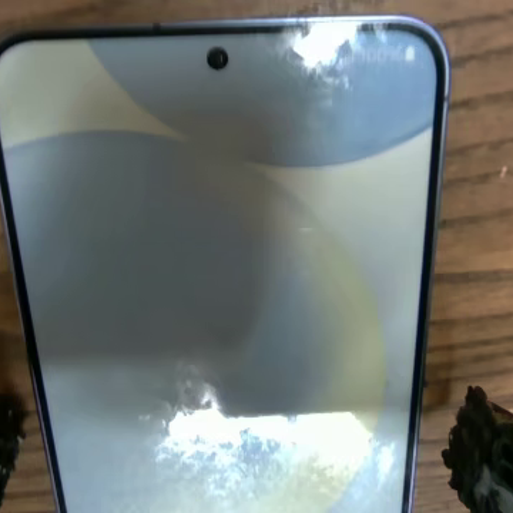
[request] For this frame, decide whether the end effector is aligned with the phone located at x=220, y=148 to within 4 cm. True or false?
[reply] False.
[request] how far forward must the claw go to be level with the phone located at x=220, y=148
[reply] 5 mm ahead.
